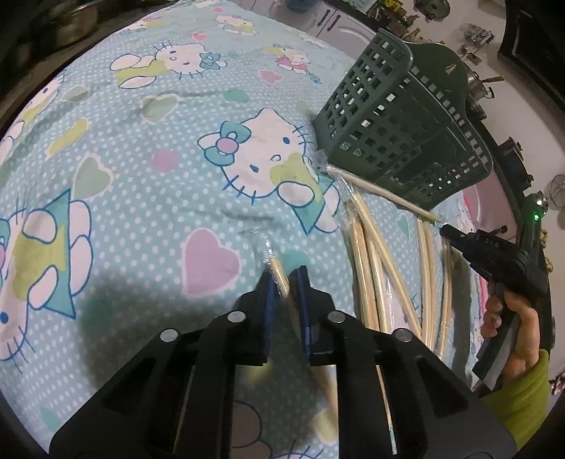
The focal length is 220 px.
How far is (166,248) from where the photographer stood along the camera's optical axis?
98 millimetres

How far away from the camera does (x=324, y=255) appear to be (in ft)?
0.453

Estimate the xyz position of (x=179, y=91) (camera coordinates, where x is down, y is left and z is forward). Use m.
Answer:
(-0.111, 0.085, 0.142)

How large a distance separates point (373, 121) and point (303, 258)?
0.109m

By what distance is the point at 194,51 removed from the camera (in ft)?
0.577

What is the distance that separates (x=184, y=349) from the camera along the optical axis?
0.064m

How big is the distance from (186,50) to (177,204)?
0.675 ft

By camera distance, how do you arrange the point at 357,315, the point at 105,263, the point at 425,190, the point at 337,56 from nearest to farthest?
the point at 105,263
the point at 357,315
the point at 425,190
the point at 337,56

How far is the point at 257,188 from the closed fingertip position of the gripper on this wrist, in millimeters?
60

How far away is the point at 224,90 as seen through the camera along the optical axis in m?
0.164

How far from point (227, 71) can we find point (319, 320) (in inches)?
9.18

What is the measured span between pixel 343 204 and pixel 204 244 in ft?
0.359

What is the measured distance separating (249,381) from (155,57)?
28.5 centimetres

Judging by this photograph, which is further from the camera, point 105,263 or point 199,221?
point 199,221

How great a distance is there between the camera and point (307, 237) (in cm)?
13.7

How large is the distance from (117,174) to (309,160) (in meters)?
0.140

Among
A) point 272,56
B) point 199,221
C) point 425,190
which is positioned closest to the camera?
point 199,221

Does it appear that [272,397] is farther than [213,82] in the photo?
No

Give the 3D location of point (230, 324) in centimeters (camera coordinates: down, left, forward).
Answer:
(3.7, 1.9, 7.3)

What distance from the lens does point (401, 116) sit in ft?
0.411

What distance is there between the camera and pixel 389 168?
17.5 cm

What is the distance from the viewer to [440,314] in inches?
7.10

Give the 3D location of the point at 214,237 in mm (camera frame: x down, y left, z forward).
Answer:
(6, 36, 112)

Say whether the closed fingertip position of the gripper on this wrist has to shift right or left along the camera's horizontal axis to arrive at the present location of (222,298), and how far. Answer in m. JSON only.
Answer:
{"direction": "left", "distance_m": 0.029}

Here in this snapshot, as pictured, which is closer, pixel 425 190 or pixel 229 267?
pixel 229 267

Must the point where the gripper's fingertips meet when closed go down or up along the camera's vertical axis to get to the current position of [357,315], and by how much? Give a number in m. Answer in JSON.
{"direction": "down", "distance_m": 0.026}

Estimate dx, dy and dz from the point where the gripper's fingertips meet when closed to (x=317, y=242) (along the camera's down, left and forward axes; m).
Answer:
(-0.023, -0.023, 0.009)
